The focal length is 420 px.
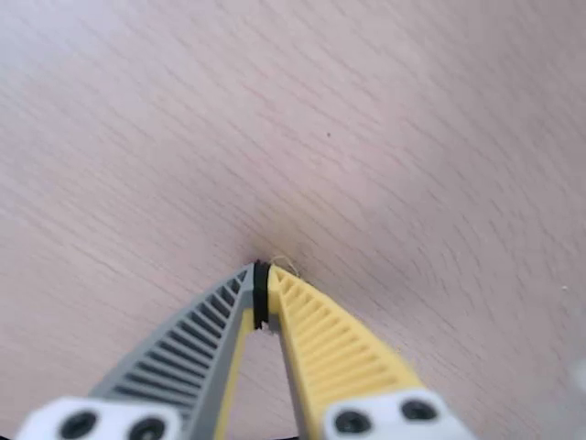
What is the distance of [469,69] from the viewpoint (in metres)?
0.092

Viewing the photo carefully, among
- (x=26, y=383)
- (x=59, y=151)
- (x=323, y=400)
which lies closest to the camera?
(x=323, y=400)

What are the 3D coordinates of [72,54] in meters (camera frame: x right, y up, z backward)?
(-0.044, 0.033, -0.087)

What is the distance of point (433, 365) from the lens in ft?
0.484

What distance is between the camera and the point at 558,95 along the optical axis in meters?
0.096

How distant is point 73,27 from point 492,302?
135mm

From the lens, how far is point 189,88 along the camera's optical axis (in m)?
0.092

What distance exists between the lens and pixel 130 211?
0.355 feet

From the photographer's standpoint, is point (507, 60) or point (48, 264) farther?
point (48, 264)

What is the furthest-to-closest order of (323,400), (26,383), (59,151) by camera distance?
(26,383)
(59,151)
(323,400)

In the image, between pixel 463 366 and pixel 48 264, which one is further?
pixel 463 366

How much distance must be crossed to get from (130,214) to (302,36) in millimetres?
61

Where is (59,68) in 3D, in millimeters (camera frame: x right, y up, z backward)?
(-47, 31, -88)

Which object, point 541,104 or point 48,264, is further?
point 48,264

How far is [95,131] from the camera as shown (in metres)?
0.096

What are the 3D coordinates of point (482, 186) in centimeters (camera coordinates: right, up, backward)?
(5.2, 0.7, -10.8)

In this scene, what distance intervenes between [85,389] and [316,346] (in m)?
0.101

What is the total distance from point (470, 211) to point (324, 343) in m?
0.054

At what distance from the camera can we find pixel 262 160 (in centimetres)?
10.2

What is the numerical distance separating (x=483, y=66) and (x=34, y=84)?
0.098m

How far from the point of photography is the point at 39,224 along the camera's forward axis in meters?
0.110

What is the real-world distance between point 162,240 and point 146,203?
0.040ft

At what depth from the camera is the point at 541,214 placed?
4.47 inches
